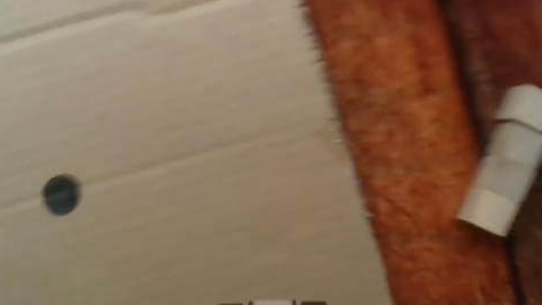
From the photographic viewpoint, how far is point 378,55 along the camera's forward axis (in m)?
0.289

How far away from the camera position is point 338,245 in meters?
0.282

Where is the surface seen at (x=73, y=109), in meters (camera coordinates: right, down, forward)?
(-0.107, -0.023, 0.284)

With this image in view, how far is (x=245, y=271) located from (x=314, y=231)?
0.043 m

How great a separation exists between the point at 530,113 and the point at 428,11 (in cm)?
7.8

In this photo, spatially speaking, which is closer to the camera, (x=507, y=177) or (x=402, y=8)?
(x=507, y=177)

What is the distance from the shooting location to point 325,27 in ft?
0.953

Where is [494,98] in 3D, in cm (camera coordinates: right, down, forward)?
(12.5, -3.0, 28.8)

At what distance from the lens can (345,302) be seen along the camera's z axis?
0.921 feet

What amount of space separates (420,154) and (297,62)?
8.6 centimetres

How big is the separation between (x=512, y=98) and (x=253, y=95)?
0.459 ft

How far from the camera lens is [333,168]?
0.283 m

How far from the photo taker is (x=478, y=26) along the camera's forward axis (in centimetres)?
28.9

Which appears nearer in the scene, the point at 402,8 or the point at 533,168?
the point at 533,168

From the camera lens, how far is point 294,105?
28.4 cm

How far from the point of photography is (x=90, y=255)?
11.11 inches

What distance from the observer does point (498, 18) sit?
0.947ft

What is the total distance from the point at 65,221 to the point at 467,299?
0.743 ft

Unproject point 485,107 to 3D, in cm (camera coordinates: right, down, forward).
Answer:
(12.0, -2.5, 28.8)

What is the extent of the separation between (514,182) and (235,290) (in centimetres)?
15.9
